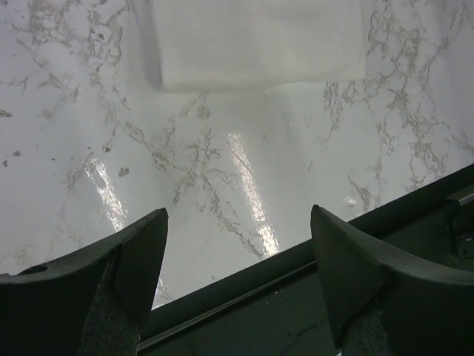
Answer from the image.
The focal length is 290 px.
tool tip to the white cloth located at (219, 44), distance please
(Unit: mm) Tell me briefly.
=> roughly 162 mm
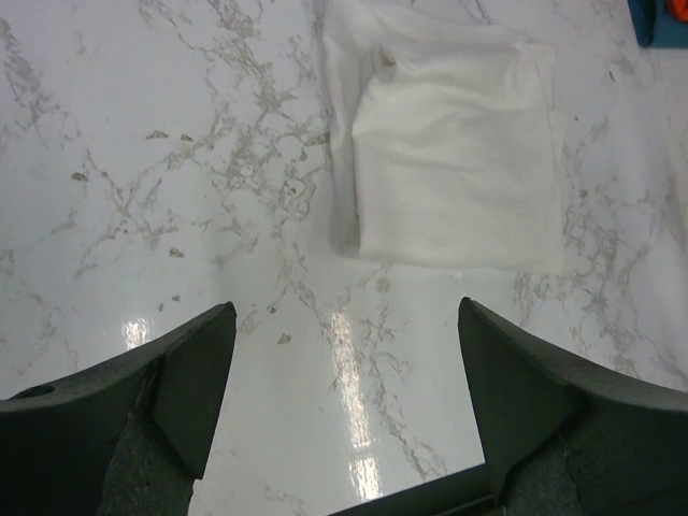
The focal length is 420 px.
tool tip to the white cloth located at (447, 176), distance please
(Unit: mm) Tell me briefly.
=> roughly 235 mm
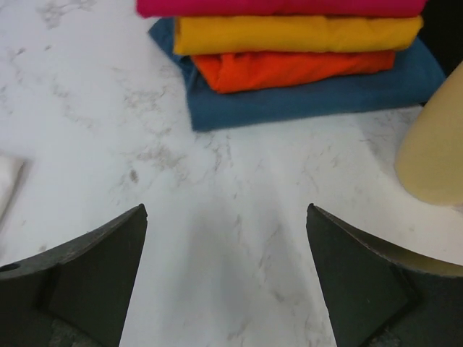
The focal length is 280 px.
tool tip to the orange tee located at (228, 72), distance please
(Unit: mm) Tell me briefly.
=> roughly 124 mm
